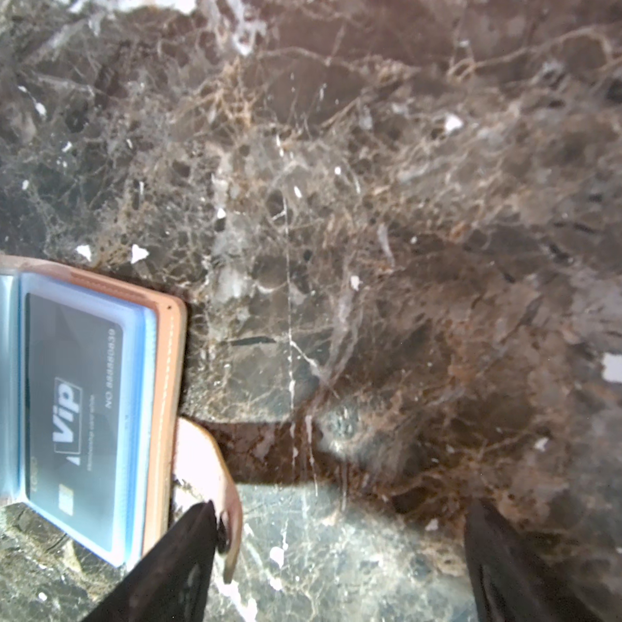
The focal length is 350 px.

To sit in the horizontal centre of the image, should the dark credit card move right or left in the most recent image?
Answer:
right
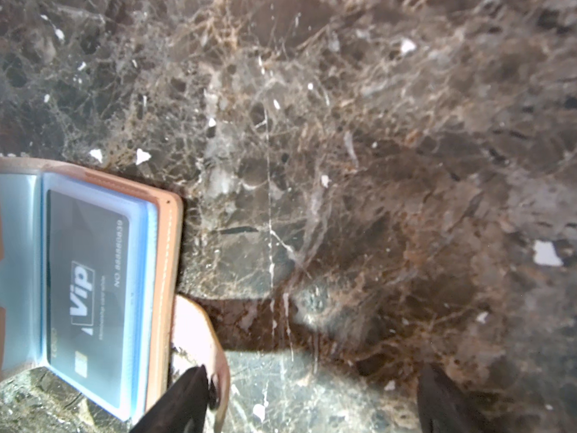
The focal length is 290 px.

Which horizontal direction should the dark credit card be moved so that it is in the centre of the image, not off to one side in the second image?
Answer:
right
